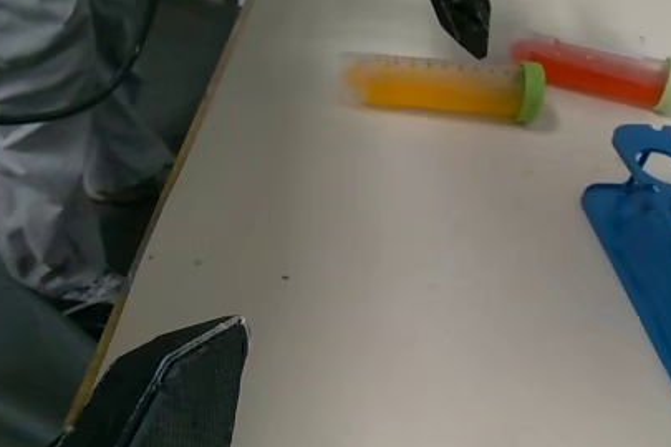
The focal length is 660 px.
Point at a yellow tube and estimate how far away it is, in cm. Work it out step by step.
Location: (385, 81)
Edge pixels: (344, 82), (541, 93)
Span in the image = sqrt((541 - 344)^2 + (93 - 82)^2) = 197 px
True span: about 10.9 cm
Distance = focal length * true span / span in the image = 660 * 10.9 / 197 = 36.5 cm
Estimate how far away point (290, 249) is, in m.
0.28
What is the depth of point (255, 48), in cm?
38.9
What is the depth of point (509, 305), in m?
0.28
